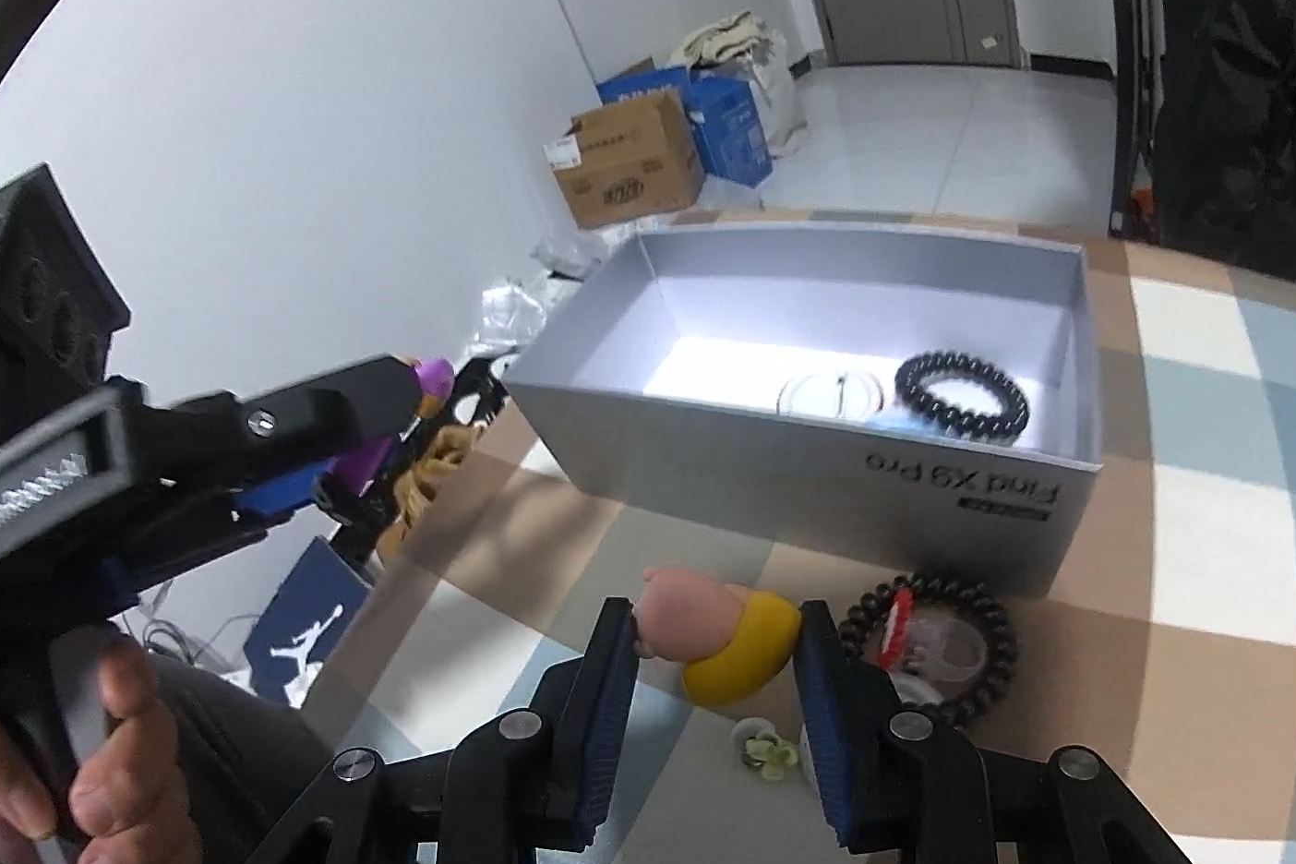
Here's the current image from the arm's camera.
### I want to know how far the toy at pixel (730, 637) is from the grey box at pixel (915, 499).
6.1 cm

### To pick up the toy at pixel (730, 637), how wide is it across?
3.1 cm

